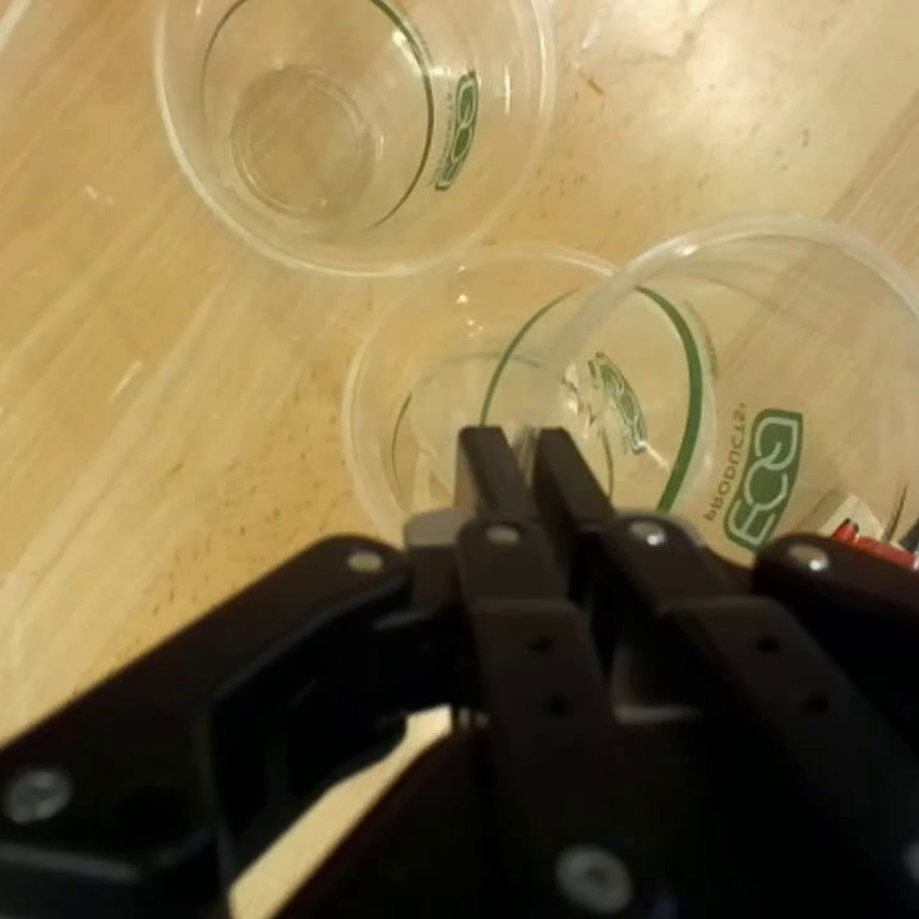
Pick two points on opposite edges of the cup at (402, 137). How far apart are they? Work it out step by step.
Physical size ≈ 13.2 cm
Endpoints: (170, 137), (543, 137)
Apparent size = 543 - 170 = 373 px
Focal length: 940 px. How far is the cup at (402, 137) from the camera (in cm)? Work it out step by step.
Depth = focal length × physical size / apparent size = 940 × 13.2 / 373 = 33.3 cm
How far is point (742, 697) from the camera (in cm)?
8.8
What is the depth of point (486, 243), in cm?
34.1
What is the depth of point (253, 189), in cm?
32.2
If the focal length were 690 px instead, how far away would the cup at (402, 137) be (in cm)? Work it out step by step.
Depth = focal length × physical size / apparent size = 690 × 13.2 / 373 = 24.4 cm
